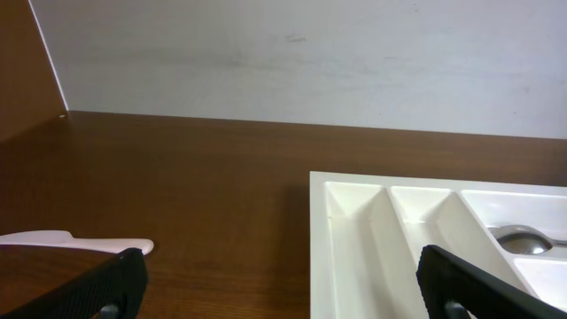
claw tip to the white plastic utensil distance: 34.9cm
